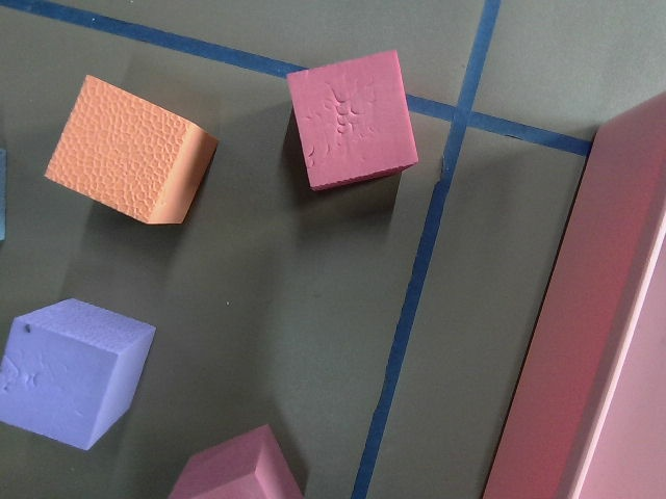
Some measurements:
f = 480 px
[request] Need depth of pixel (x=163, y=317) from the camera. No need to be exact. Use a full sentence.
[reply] Along the camera's viewing axis, pixel (x=163, y=317) is 32 cm out.
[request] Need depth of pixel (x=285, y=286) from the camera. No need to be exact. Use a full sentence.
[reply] Along the camera's viewing axis, pixel (x=285, y=286) is 32 cm out.
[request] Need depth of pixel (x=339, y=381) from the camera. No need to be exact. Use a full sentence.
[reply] Along the camera's viewing axis, pixel (x=339, y=381) is 33 cm out.
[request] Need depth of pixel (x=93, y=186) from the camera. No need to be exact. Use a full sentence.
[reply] Along the camera's viewing axis, pixel (x=93, y=186) is 25 cm out.
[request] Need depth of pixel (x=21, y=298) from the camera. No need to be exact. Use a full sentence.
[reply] Along the camera's viewing axis, pixel (x=21, y=298) is 32 cm out.
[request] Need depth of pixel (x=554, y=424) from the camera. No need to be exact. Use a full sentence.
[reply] Along the camera's viewing axis, pixel (x=554, y=424) is 26 cm out.
